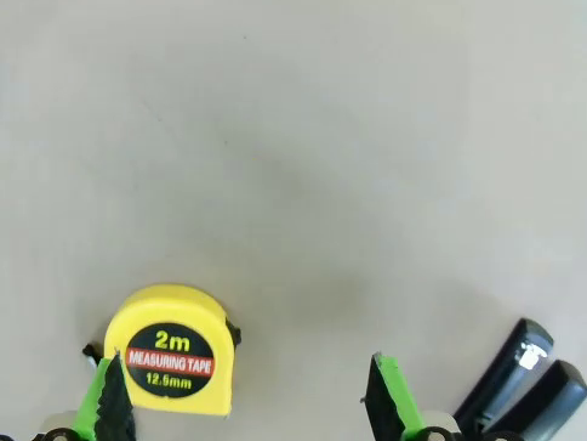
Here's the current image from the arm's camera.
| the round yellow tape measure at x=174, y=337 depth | 18.2 cm |
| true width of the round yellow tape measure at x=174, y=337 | 5.6 cm |
